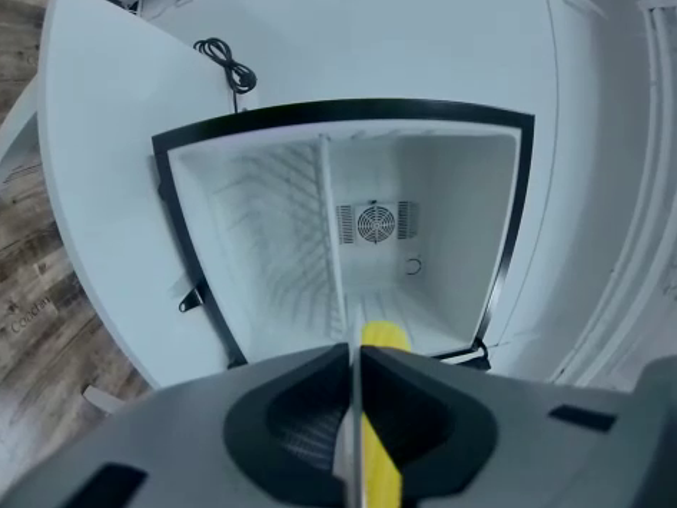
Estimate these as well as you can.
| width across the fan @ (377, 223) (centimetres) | 8 |
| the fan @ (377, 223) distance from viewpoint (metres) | 0.44 |
